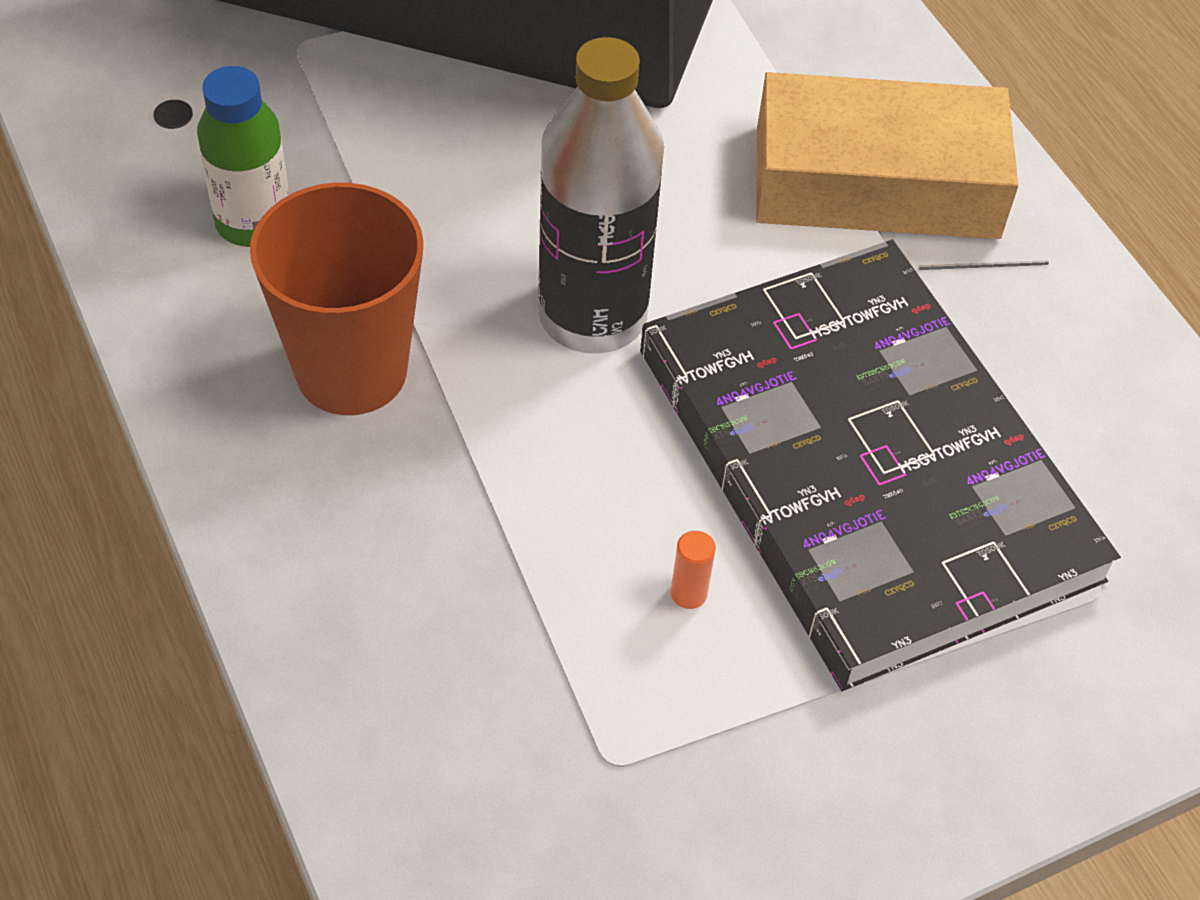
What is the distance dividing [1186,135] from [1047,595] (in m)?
1.279

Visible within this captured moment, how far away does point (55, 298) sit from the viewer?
1852 mm

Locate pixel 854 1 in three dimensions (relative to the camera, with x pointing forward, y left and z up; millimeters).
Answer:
(1187, -165, 290)

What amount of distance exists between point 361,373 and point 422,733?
0.192m

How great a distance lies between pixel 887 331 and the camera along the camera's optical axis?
0.997 m

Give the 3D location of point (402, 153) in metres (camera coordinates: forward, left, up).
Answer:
(1.091, 0.117, 0.176)

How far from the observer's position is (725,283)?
3.423ft

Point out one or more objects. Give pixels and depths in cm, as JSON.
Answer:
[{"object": "cup", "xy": [341, 269], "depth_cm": 98.0}]

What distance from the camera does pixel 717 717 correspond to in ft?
2.908

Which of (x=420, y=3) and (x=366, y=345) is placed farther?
(x=420, y=3)

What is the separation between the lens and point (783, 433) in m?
0.955

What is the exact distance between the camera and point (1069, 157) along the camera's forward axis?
6.637 feet

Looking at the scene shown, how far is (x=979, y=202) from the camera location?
1.046m

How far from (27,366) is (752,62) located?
0.941m

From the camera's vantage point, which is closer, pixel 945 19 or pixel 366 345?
pixel 366 345

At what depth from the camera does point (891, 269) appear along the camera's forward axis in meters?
1.022

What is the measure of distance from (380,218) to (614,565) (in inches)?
8.50

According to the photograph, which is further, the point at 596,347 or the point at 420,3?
the point at 420,3
